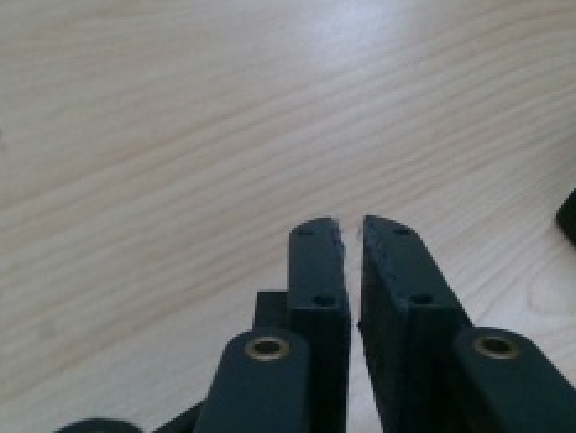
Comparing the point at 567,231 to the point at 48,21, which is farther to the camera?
the point at 48,21

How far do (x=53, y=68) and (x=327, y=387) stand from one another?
23.4 centimetres

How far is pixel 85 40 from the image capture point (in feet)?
0.885

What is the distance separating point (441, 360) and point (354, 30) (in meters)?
0.222

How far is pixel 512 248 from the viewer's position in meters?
0.190

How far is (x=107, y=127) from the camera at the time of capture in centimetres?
23.2

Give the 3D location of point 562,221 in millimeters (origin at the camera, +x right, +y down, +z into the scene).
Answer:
(100, 2, 194)

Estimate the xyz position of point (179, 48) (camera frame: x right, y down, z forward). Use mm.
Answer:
(-53, -82, 264)

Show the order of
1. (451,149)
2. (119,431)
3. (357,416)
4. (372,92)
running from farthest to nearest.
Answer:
1. (372,92)
2. (451,149)
3. (357,416)
4. (119,431)

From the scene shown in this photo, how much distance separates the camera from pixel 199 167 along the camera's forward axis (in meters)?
0.217

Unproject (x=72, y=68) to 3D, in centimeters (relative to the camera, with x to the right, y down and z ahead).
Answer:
(-10.2, -7.0, 25.7)

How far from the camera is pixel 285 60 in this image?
256mm

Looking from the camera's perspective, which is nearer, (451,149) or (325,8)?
(451,149)

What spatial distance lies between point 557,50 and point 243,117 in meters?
0.153

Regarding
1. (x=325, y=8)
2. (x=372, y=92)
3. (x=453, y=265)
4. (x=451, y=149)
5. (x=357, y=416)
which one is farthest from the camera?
(x=325, y=8)

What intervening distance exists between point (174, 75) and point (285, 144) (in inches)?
2.72

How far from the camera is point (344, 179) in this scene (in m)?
0.212

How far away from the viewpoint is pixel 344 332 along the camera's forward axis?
79mm

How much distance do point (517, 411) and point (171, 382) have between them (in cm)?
12.6

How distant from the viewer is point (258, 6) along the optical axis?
0.929ft

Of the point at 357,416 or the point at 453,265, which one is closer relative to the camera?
the point at 357,416

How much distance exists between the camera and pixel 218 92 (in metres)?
0.244

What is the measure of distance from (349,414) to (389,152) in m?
0.107
